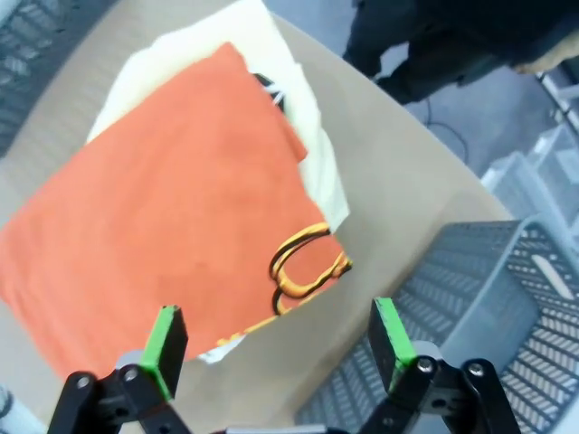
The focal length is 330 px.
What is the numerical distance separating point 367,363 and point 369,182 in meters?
0.17

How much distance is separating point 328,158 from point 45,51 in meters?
0.32

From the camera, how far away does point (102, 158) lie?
0.20 m

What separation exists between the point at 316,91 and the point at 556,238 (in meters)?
0.25

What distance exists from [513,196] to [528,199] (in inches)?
4.20

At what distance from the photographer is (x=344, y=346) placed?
0.32 m

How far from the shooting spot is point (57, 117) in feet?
0.94

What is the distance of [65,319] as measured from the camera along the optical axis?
20.6 cm

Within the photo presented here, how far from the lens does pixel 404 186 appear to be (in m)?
0.31

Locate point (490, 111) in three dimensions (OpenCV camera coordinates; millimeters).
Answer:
(891, -503, 1205)

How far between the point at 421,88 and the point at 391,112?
49.6 centimetres

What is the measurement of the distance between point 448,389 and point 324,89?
28.3 cm

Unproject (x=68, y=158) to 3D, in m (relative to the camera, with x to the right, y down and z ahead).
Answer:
(-0.235, -0.071, 0.290)

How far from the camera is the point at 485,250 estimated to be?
21.4cm

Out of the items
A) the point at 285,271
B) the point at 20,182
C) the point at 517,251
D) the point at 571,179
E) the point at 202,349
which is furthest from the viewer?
the point at 571,179

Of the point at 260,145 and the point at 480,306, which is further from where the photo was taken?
the point at 480,306

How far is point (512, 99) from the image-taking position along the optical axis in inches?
47.64

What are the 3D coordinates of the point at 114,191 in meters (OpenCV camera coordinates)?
(-0.116, -0.023, 0.197)

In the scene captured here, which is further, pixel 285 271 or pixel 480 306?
pixel 480 306

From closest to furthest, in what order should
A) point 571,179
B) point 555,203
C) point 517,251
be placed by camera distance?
point 517,251, point 555,203, point 571,179

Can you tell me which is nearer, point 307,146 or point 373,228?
point 307,146

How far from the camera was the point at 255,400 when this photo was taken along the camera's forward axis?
31.6cm

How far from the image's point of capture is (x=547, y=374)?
0.854ft
